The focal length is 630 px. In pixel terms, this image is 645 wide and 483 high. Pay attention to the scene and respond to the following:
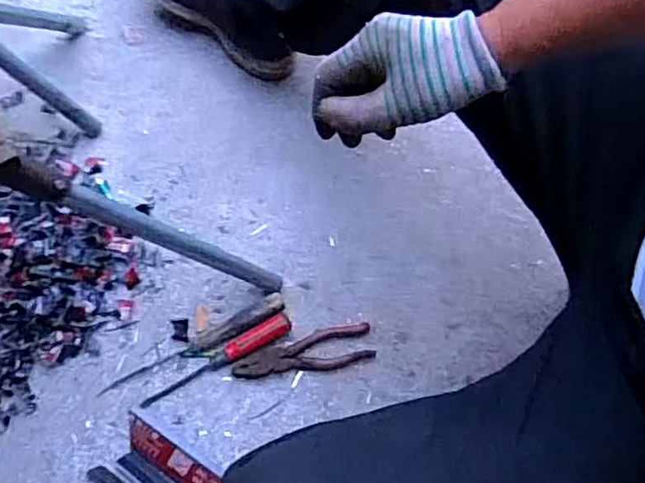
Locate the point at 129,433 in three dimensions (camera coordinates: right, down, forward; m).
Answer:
(-0.231, 0.229, 0.763)

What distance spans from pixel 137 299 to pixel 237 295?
0.419ft

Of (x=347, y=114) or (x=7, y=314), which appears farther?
(x=7, y=314)

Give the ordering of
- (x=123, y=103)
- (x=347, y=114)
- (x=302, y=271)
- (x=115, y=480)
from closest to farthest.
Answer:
1. (x=347, y=114)
2. (x=115, y=480)
3. (x=302, y=271)
4. (x=123, y=103)

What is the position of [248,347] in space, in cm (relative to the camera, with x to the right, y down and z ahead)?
(-9.0, 13.1, 78.2)

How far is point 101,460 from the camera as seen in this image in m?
0.750

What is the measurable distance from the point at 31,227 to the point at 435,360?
548 mm

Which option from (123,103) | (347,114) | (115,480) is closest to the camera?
(347,114)

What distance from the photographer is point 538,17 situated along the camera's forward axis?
41.1 centimetres

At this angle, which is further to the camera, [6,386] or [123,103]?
[123,103]

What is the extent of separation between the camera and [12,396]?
30.19 inches

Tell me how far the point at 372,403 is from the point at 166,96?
20.99 inches

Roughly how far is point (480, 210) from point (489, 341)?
187mm

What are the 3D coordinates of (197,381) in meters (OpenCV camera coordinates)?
(-0.154, 0.173, 0.785)

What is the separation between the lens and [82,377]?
785 mm

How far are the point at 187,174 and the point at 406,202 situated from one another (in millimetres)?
313

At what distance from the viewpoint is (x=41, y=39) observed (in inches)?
37.51

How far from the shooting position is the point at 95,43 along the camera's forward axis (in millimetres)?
977

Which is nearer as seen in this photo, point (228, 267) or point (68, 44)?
point (228, 267)

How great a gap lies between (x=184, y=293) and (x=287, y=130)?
280 millimetres

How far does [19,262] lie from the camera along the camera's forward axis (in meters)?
0.801

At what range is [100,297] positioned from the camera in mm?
815

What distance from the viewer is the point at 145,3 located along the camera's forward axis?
99.5 centimetres
